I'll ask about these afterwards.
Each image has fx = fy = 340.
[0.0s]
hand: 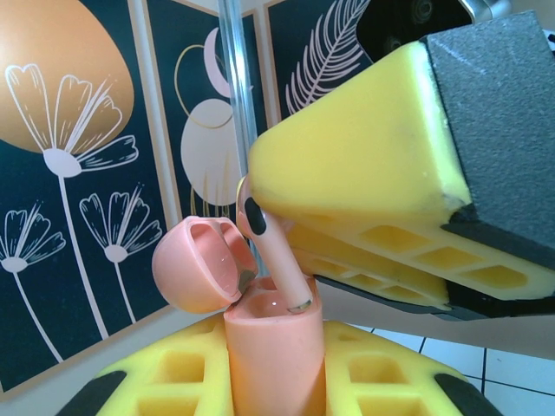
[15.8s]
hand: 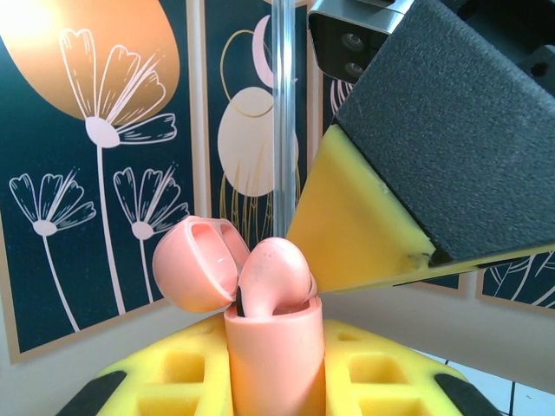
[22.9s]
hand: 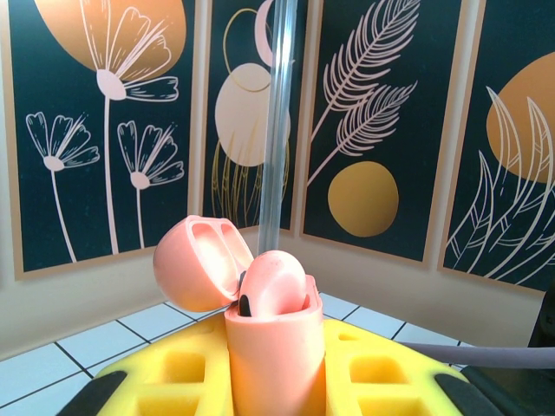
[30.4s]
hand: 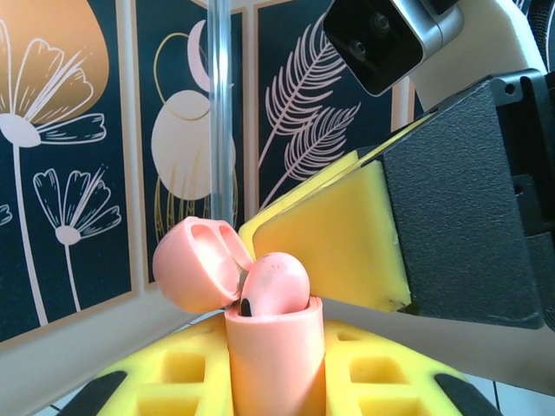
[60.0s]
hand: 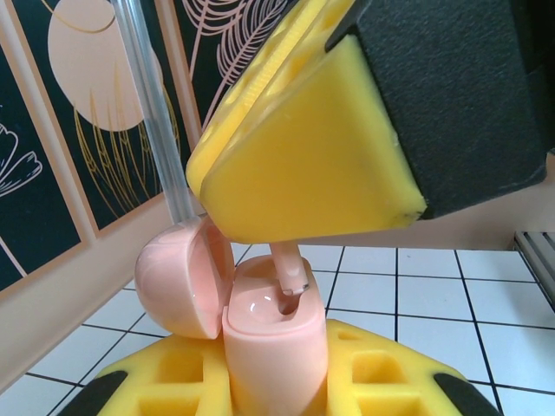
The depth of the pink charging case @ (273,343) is 5.9 centimeters.
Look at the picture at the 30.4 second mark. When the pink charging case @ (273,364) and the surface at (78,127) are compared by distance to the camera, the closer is the pink charging case @ (273,364).
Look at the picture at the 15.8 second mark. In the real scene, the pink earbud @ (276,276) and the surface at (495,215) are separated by 4.4 centimeters, point to point.
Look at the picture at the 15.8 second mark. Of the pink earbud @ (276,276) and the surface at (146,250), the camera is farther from the surface at (146,250).
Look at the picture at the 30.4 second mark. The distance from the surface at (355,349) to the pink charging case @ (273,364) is 1.9 centimeters.
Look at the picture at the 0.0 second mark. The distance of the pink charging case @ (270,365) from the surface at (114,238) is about 59.9 centimeters.
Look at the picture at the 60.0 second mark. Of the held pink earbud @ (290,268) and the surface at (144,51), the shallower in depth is the held pink earbud @ (290,268).
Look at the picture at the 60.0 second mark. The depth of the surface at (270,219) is 6.5 centimeters.
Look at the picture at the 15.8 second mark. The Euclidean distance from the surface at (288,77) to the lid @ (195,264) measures 80.7 centimeters.
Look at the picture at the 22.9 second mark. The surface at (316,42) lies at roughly 84.2 centimeters from the camera.
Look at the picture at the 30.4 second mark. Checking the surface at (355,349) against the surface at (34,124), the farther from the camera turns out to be the surface at (34,124).
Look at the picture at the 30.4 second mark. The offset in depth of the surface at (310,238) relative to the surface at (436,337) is -60.1 centimeters.
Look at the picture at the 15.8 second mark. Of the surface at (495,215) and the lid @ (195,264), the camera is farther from the lid @ (195,264).
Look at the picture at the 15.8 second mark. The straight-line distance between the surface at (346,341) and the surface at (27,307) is 52.5 centimeters.
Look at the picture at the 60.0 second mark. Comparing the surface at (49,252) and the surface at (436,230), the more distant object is the surface at (436,230).
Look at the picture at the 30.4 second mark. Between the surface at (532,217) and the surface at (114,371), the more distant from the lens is the surface at (532,217).
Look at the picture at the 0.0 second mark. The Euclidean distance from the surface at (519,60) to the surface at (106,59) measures 66.2 centimeters.
